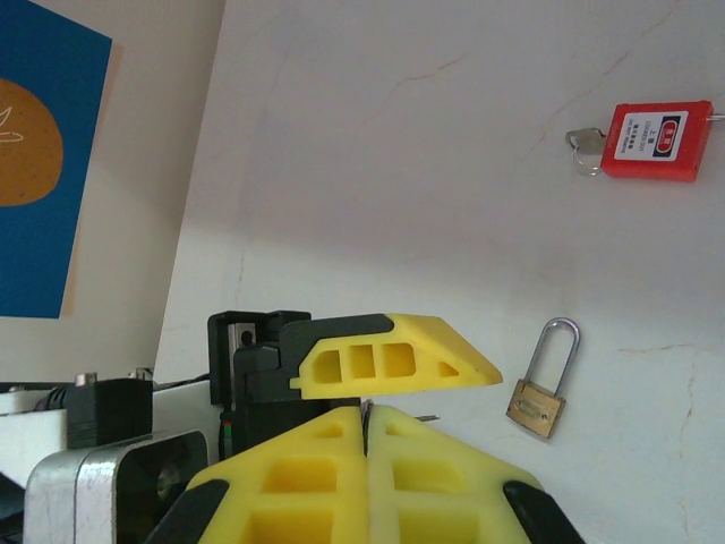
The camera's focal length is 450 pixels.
Which is closer to where the photo was taken from, the red padlock at pixel (651, 143) or the spot at (91, 294)?
the red padlock at pixel (651, 143)
I'm checking: the little brass lock at pixel (536, 407) further than 6 inches from the camera? Yes or no?
yes
dist the spot at (529, 45) to the red padlock at pixel (651, 143)?
5.1 inches
How far does the camera sit from the spot at (529, 45)?
12.7 inches
Need the farther of the spot at (257, 227) and the spot at (599, 83) from the camera.
the spot at (257, 227)
